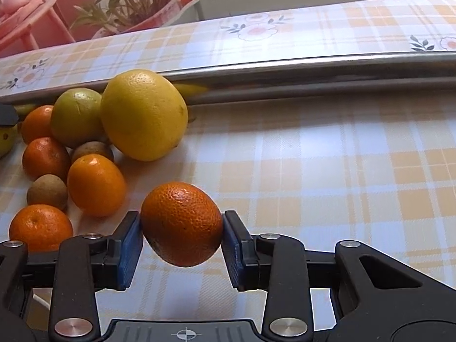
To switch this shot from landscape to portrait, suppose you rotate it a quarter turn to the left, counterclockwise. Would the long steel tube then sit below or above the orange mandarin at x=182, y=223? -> above
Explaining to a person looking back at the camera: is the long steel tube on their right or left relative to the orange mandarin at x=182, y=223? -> left
